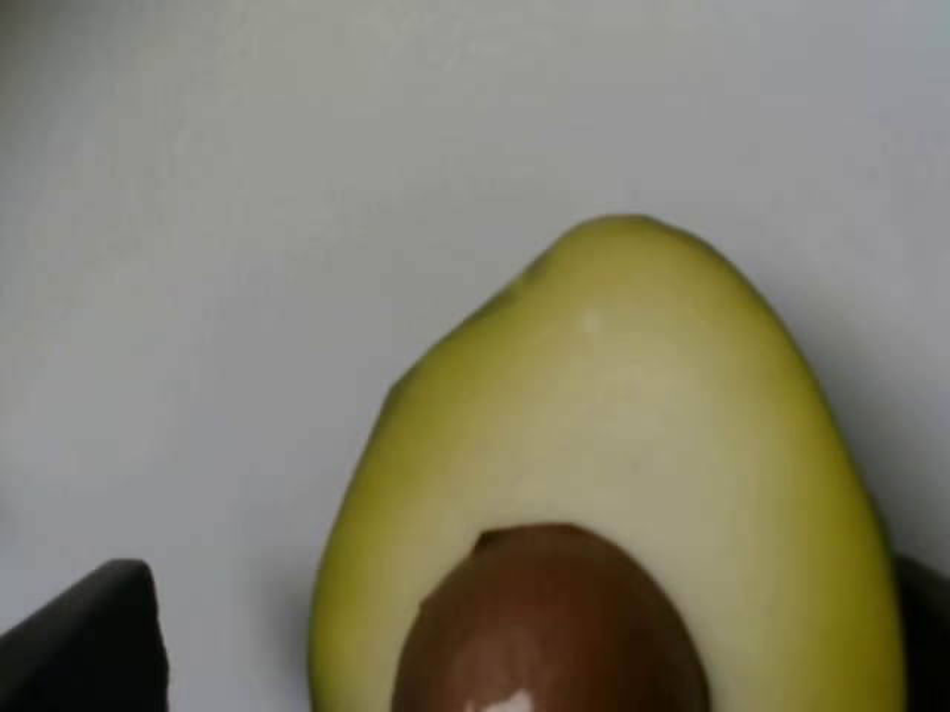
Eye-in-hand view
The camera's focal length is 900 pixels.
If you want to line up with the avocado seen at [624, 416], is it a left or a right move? right
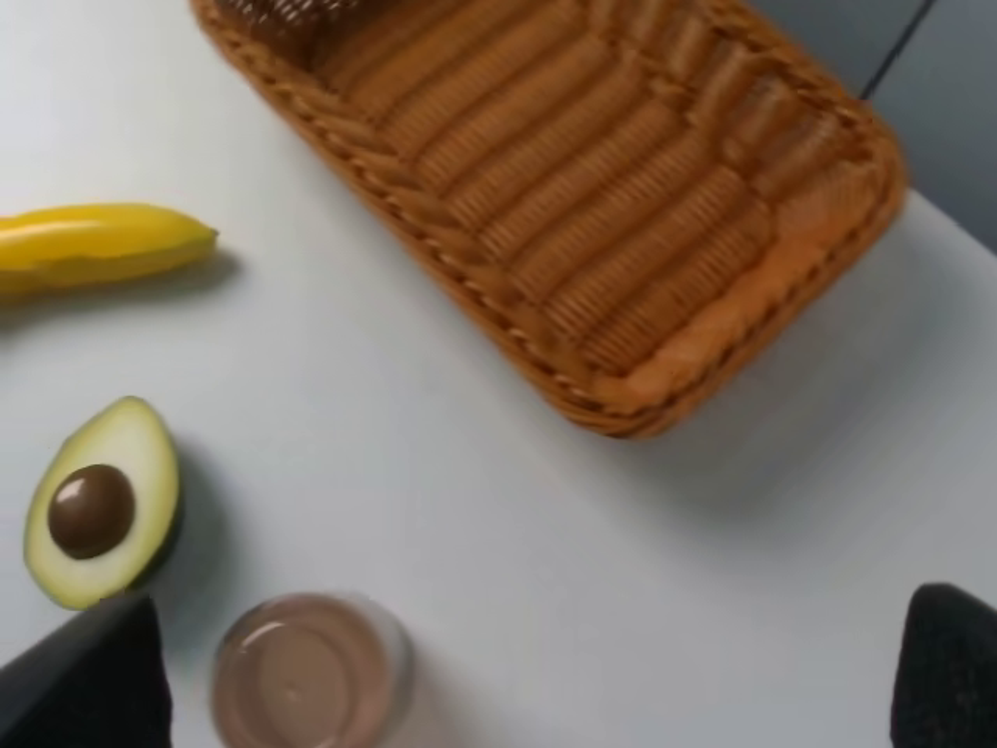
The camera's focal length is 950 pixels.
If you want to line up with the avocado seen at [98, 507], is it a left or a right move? left
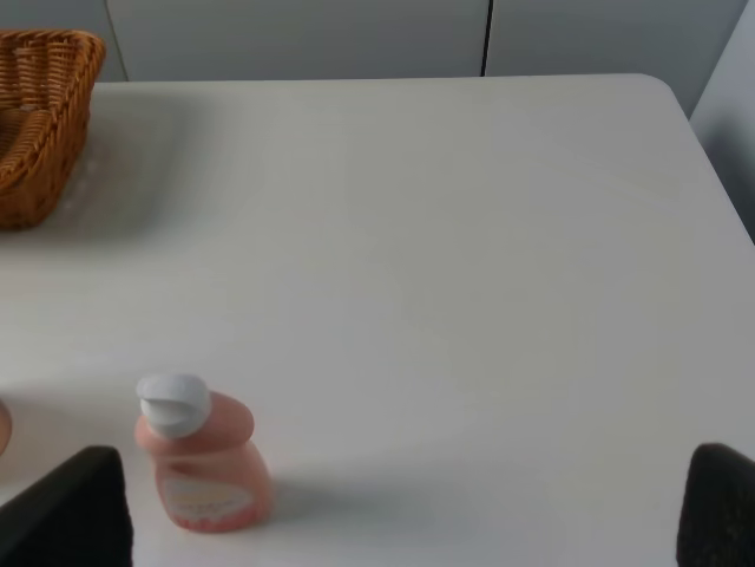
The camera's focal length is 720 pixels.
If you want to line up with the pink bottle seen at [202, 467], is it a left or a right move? left
